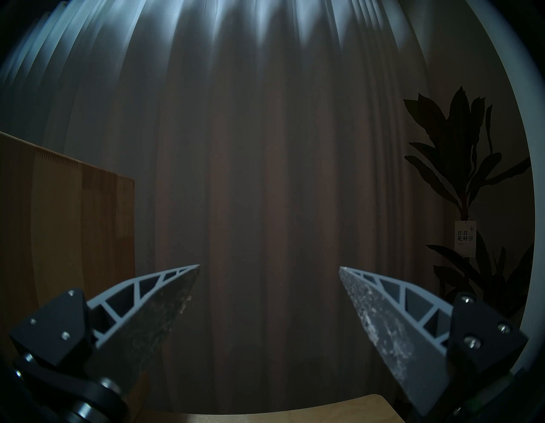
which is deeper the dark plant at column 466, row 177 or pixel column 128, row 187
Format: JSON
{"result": "dark plant at column 466, row 177"}
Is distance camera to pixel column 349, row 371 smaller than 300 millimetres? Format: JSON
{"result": false}
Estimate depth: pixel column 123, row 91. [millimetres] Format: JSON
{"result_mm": 842}
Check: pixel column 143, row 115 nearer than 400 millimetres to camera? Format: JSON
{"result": false}
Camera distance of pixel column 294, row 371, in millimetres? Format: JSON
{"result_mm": 805}
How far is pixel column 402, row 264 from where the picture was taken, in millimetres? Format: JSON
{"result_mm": 884}
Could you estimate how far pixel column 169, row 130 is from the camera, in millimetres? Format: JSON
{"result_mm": 848}
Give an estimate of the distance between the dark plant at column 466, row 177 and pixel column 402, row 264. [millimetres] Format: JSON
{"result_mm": 454}
